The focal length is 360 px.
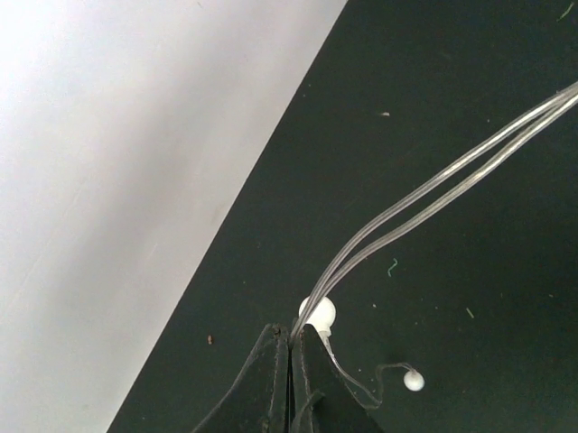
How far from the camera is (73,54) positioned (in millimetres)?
277

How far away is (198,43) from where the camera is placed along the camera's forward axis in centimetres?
35.8

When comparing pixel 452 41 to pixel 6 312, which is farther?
pixel 452 41

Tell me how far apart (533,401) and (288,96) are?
0.43 m

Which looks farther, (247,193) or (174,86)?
(247,193)

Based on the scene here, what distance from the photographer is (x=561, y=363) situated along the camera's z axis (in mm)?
283

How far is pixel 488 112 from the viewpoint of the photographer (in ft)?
1.23

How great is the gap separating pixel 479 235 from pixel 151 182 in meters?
0.34

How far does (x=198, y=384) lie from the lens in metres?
0.42

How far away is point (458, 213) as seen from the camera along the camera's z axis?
14.00 inches

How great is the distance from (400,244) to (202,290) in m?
0.26

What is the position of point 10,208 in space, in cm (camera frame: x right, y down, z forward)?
(-22.6, -0.8, 28.3)

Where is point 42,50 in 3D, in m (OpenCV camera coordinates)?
(-0.184, -0.126, 0.261)

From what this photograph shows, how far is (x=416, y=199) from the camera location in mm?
376

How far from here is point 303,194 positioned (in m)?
0.44

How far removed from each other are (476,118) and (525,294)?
18.8 centimetres

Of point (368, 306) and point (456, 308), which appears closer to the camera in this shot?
point (456, 308)

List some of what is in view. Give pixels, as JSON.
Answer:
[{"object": "bulb", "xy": [318, 314]}, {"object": "string", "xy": [424, 194]}]
